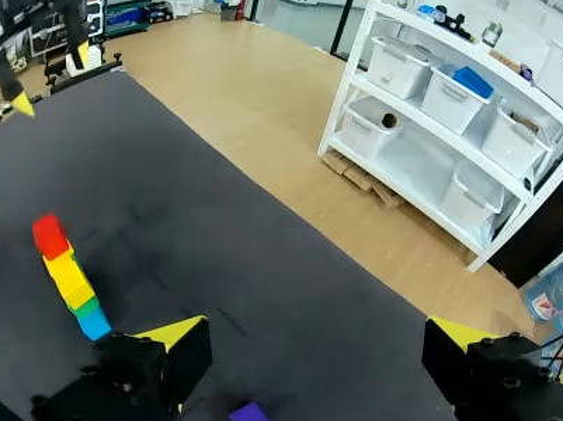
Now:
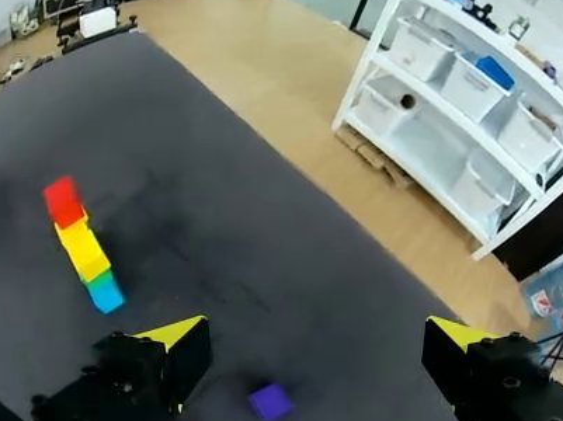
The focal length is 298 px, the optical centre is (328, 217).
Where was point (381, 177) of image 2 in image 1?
[370, 199]
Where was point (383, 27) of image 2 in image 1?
[359, 48]
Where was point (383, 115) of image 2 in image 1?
[367, 137]
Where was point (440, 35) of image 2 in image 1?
[415, 51]
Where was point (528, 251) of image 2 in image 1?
[524, 257]
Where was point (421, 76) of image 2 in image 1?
[400, 94]
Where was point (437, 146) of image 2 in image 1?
[423, 162]
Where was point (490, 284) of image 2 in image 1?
[489, 294]
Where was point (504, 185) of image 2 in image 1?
[493, 194]
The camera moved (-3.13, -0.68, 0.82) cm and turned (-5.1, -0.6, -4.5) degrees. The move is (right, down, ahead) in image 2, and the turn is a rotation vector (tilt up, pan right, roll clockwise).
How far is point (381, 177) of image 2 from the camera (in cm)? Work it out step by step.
Same point in image 1: (370, 199)
Lens distortion: small
With the camera's turn undone = (370, 199) rotated by (5.1, 0.6, 4.5) degrees = (376, 176)
Disparity in x = 376 - 381 = -5 px, too small to triangulate
Estimated depth: about 160.6 cm
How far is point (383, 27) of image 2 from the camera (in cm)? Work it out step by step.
Same point in image 1: (359, 48)
Lens distortion: too large to triangulate
Estimated depth: about 118.0 cm
